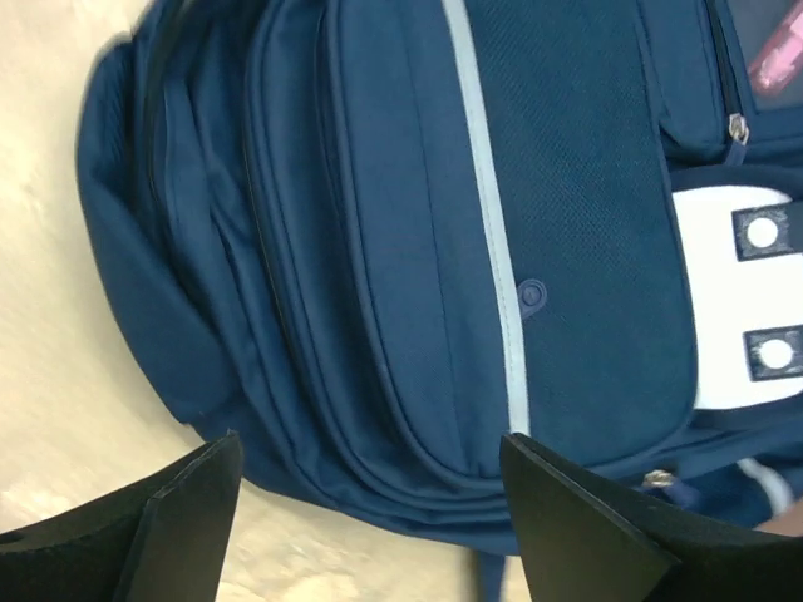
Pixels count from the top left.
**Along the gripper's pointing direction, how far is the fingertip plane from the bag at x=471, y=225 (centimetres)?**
Still 10.2cm.

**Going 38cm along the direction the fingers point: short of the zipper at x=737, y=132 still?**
no

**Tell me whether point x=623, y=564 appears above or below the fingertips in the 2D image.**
Point x=623, y=564 appears below the fingertips in the 2D image.

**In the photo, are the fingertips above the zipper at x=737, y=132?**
No.

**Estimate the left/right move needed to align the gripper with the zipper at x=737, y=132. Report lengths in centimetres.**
It's 18.9cm to the right.

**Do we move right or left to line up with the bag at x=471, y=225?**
right

